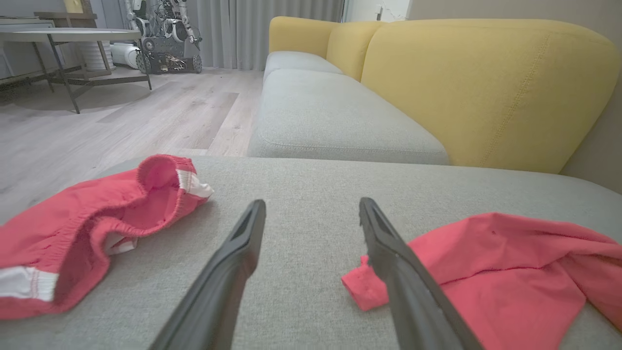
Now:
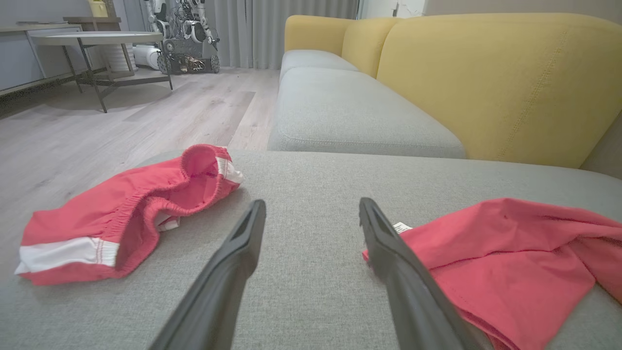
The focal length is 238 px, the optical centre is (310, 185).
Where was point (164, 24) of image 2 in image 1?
[144, 22]
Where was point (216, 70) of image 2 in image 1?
[199, 70]
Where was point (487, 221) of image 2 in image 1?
[474, 238]
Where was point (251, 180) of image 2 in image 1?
[223, 191]
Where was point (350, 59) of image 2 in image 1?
[335, 62]
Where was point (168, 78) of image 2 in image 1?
[147, 78]
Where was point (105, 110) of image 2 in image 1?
[77, 110]
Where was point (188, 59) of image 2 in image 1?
[169, 58]
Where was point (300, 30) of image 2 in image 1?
[284, 32]
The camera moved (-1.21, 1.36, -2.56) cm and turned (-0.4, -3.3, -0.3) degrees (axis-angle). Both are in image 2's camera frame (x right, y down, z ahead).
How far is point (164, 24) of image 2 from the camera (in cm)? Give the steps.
Match in image 1: (144, 22)
Lens distortion: too large to triangulate
Estimated depth: about 281.4 cm
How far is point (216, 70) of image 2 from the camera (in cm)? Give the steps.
Match in image 1: (199, 70)
Lens distortion: small
With the camera's turn undone = (199, 70) rotated by (0.4, 3.3, 0.3) degrees = (216, 70)
Shift in x = 216 - 216 = 0 px, too small to triangulate
Estimated depth: about 296.9 cm
